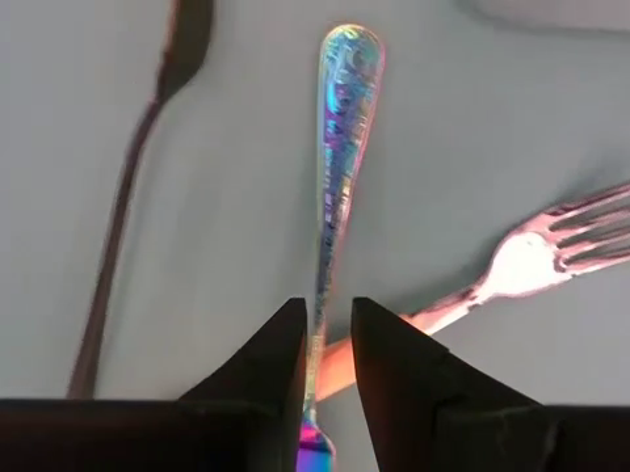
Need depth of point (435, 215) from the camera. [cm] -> 13 cm
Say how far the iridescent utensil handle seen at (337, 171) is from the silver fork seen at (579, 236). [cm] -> 7 cm
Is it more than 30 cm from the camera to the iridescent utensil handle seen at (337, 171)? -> no
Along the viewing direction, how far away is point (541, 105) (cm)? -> 12 cm
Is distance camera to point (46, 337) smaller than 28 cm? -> yes
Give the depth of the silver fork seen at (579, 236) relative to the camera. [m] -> 0.13 m
